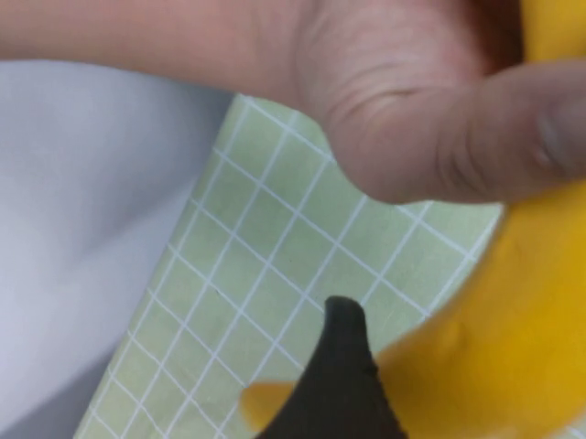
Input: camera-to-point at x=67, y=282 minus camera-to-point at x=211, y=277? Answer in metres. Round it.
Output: 0.12m
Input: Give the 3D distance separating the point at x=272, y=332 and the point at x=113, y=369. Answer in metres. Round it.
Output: 0.20m
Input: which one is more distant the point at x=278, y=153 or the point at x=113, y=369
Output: the point at x=113, y=369
